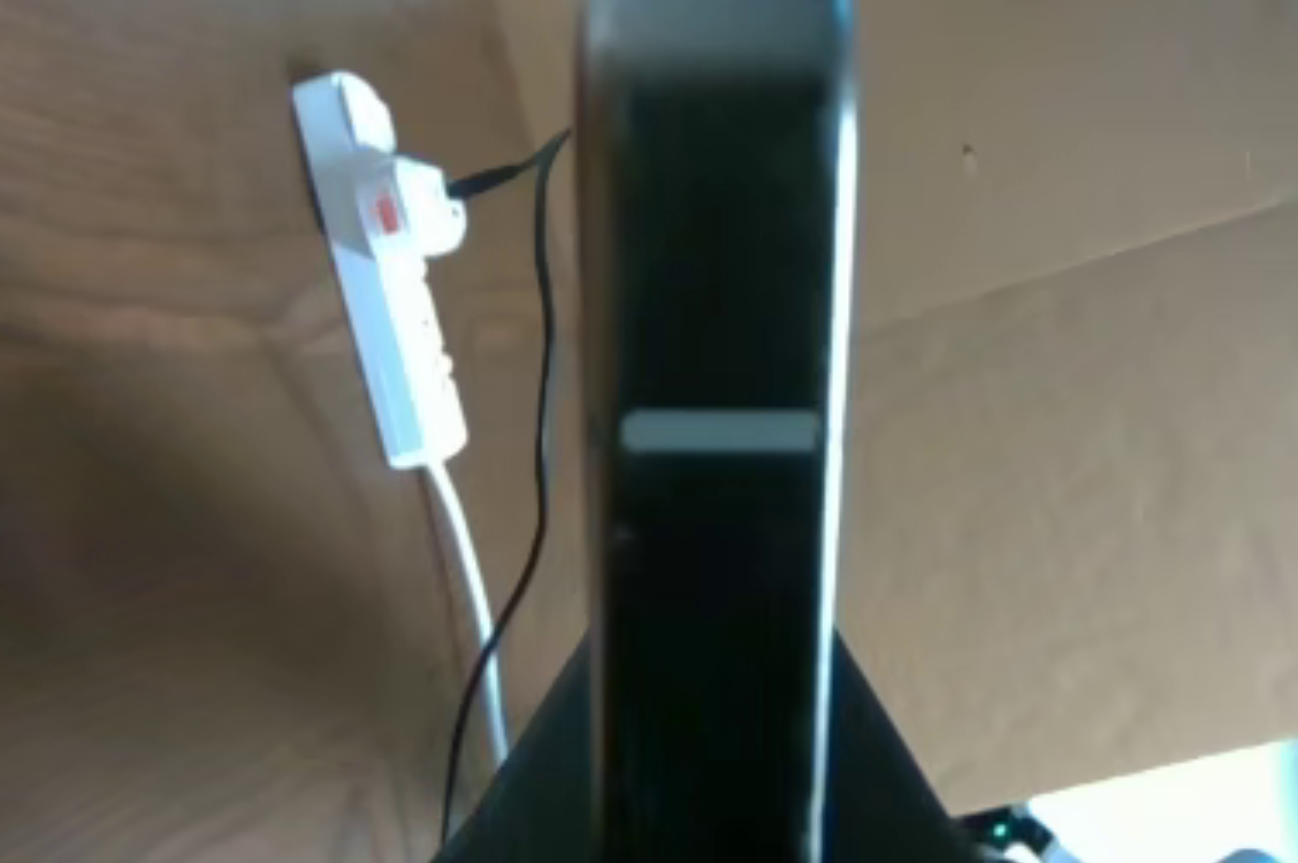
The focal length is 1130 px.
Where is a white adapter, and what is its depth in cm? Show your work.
Position in the image: (391, 212)
Edge pixels: (356, 78), (455, 452)
Apparent size = √((455 - 356)² + (452 - 78)²) = 387 px
True size ≈ 20.3 cm
Depth = focal length × true size / apparent size = 1130 × 20.3 / 387 = 59.3 cm
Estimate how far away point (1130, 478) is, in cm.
91.9
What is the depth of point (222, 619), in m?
0.403
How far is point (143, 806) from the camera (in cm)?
33.9
